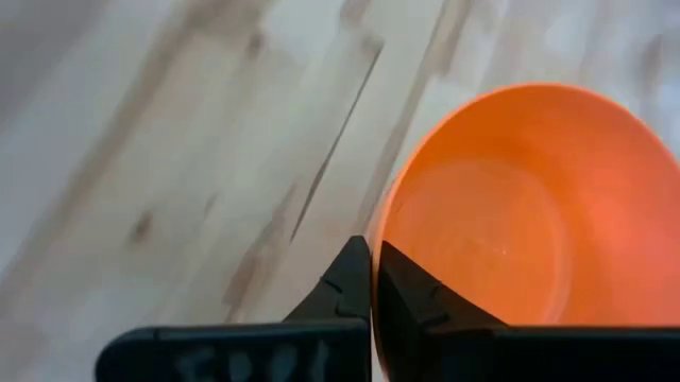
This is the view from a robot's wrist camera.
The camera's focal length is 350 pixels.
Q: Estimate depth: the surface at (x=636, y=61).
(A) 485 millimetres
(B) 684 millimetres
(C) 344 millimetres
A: (C) 344 millimetres
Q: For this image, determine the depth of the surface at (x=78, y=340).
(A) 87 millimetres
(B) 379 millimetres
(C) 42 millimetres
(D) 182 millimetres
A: (D) 182 millimetres
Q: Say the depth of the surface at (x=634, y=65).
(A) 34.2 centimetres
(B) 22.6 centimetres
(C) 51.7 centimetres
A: (A) 34.2 centimetres
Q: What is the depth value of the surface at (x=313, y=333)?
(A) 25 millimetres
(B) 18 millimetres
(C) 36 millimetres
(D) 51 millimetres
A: (C) 36 millimetres
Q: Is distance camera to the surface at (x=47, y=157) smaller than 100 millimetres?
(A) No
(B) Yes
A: (A) No
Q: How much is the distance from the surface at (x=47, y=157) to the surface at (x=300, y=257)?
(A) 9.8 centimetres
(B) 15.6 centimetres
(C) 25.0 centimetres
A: (B) 15.6 centimetres
